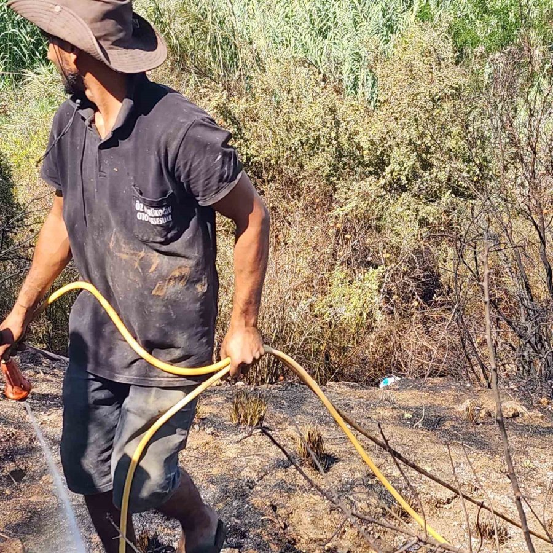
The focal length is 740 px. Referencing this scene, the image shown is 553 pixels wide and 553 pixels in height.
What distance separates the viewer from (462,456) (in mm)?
4270

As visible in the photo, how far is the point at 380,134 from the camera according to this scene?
279 inches

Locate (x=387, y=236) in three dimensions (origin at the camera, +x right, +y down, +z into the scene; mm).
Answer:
(1036, -376, 6883)

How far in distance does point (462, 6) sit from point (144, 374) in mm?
9906

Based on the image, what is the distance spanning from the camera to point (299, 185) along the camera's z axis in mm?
7773

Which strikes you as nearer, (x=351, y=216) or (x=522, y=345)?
(x=522, y=345)

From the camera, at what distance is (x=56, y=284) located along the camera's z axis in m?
6.59

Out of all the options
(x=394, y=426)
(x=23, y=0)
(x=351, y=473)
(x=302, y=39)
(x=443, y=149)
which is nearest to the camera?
(x=23, y=0)

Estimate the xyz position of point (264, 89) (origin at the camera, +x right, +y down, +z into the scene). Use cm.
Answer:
(-13, -209, 824)

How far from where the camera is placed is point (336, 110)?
7.50 m

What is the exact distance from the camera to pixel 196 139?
2.31 metres

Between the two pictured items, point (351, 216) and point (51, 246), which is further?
point (351, 216)

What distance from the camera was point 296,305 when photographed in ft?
19.5

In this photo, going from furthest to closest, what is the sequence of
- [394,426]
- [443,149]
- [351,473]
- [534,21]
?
1. [534,21]
2. [443,149]
3. [394,426]
4. [351,473]

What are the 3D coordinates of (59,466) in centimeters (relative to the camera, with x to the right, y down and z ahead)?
(-118, 103, 399)

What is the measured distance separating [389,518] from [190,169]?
225cm

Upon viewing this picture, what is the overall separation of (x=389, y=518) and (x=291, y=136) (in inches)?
188

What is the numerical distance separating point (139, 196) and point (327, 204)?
209 inches

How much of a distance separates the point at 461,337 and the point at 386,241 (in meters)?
1.79

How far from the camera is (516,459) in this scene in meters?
4.30

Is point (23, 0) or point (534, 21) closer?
point (23, 0)

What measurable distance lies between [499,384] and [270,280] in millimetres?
1946

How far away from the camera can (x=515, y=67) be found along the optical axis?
6.07 meters
